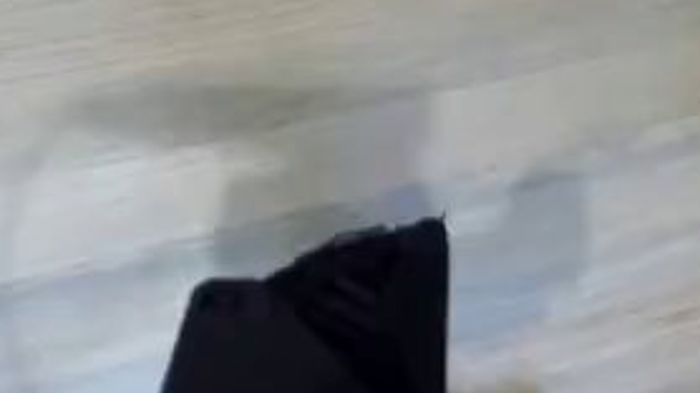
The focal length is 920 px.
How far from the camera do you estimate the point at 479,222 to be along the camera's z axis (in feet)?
1.68

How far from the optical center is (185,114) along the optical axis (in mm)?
492

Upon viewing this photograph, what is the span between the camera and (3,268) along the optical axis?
48.6 centimetres

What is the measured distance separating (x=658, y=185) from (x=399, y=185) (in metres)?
0.15

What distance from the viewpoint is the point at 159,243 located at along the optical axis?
19.43 inches

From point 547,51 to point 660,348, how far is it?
18.7cm

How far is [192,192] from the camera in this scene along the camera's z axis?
1.620 feet

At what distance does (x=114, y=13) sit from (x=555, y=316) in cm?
29.0

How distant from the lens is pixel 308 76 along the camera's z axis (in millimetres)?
497

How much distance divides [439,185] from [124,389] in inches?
7.78

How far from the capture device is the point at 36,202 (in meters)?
0.49

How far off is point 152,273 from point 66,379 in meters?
0.07

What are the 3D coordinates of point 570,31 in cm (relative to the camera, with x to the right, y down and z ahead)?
(12.6, -9.4, 51.1)

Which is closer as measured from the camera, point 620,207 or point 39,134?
point 39,134

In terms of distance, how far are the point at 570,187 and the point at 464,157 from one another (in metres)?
0.07

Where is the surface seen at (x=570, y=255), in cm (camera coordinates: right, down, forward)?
(12.7, 3.4, 51.8)

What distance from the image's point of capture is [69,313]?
1.610ft

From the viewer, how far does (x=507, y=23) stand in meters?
0.51

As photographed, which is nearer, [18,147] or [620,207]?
[18,147]

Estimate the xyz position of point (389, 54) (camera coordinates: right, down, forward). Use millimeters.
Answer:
(22, -78, 501)
